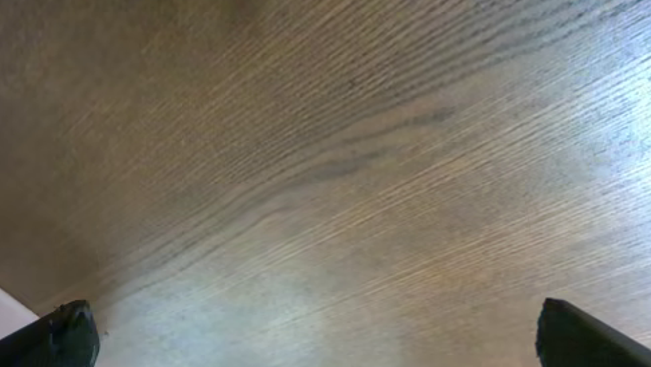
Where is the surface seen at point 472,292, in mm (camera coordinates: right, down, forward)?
(83, 62, 254)

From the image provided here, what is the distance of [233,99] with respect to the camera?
0.202 m

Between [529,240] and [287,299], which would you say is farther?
[287,299]

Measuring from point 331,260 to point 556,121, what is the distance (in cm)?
13.5

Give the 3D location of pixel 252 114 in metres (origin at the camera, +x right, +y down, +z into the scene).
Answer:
(-0.035, -0.033, 0.205)

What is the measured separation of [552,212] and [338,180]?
10.5cm

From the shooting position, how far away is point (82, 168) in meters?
0.238

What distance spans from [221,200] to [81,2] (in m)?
0.116

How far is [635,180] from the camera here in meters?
0.201

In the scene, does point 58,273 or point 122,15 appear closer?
point 122,15

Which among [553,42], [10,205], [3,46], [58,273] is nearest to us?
[553,42]

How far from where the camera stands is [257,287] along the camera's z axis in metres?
0.274

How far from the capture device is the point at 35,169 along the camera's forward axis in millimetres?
243

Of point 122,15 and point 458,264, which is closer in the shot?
point 122,15

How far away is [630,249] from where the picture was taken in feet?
0.735

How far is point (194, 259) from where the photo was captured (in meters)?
0.267

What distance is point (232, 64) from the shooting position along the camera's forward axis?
0.192 m

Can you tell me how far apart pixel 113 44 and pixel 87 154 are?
0.069 m

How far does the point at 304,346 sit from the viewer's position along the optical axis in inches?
11.91

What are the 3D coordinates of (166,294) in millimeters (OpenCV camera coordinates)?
(-107, 74, 291)

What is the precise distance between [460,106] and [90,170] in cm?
19.8

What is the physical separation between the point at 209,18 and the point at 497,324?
23.3cm

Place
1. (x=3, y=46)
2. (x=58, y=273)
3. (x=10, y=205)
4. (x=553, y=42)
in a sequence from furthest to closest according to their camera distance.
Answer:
1. (x=58, y=273)
2. (x=10, y=205)
3. (x=3, y=46)
4. (x=553, y=42)
